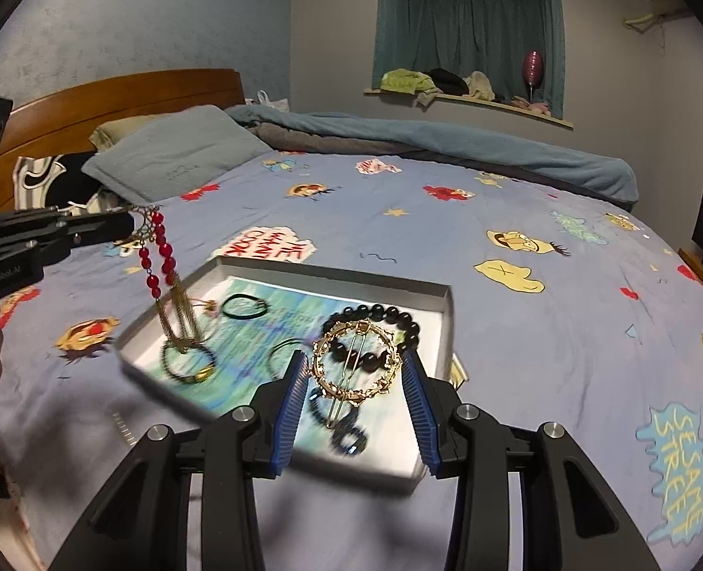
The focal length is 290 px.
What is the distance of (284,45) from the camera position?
5.623ft

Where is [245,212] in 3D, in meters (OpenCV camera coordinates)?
(-0.219, -0.150, 0.565)

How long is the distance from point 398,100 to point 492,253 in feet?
6.505

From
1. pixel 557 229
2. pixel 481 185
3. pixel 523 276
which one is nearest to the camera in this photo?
pixel 523 276

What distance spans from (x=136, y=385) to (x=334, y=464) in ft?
0.673

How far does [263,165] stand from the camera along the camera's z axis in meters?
0.859

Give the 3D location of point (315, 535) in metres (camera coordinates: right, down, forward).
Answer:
(-0.021, 0.145, 0.123)

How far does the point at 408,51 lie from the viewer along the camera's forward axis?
1865 millimetres

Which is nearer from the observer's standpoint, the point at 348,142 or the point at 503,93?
the point at 348,142

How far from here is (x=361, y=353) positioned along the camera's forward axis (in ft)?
0.808

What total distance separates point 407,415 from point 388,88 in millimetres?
2220

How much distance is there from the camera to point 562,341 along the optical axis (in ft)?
0.791

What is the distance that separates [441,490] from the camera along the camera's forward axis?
0.469 ft

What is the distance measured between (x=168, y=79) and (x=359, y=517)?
168.3 centimetres

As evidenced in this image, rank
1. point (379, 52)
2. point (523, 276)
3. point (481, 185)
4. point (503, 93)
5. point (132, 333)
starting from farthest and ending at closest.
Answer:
1. point (503, 93)
2. point (379, 52)
3. point (481, 185)
4. point (523, 276)
5. point (132, 333)

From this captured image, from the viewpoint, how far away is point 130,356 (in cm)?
23.0

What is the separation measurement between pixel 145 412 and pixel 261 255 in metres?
0.273

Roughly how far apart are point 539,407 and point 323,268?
251 mm

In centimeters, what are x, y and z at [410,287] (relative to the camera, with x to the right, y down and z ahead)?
(5.9, 0.2, 28.8)

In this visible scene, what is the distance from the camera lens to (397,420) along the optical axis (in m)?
0.192

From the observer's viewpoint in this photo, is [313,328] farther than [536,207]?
No

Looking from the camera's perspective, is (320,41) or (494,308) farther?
(320,41)

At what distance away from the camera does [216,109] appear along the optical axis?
1026 mm
